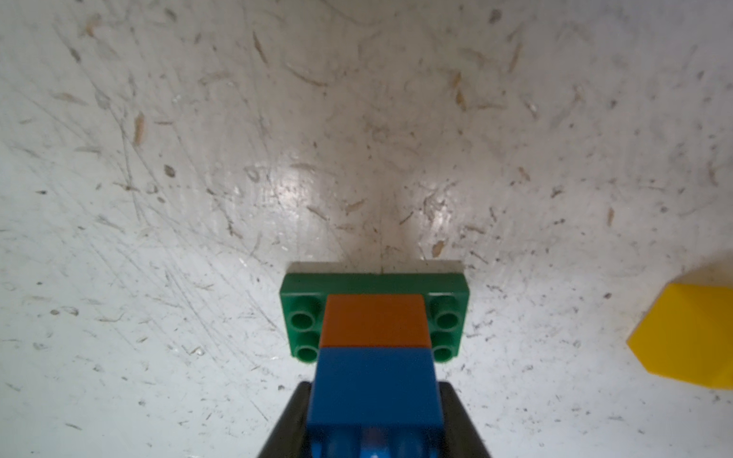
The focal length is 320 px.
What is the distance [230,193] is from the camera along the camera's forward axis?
0.318 ft

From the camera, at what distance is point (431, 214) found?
0.325 ft

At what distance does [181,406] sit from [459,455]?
0.475 feet

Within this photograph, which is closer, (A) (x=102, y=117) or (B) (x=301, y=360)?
(A) (x=102, y=117)

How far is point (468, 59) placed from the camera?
0.076m

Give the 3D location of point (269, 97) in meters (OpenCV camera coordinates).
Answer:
(-0.025, -0.032, 0.082)

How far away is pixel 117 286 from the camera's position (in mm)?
117

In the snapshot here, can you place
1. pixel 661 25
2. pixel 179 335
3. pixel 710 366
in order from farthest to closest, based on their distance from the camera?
pixel 179 335 > pixel 710 366 > pixel 661 25

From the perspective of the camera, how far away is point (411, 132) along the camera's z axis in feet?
0.283

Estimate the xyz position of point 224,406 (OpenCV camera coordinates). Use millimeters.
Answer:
(-68, 79, 156)

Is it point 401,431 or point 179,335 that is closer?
point 401,431

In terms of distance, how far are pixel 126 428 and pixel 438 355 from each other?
0.165 metres

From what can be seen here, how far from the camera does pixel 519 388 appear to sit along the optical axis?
0.146 meters

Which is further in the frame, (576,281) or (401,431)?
(576,281)

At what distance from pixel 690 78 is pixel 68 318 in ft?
0.703

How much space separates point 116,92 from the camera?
8.3cm

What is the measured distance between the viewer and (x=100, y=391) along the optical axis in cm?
15.2

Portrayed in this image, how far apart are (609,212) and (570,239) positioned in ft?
0.044

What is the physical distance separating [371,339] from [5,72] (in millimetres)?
113

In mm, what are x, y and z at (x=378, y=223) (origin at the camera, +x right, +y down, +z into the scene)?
(4, -2, 102)

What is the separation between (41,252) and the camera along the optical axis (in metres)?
0.110

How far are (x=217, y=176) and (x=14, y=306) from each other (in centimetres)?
10.2

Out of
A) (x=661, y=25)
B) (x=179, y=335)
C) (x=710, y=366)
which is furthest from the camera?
(x=179, y=335)
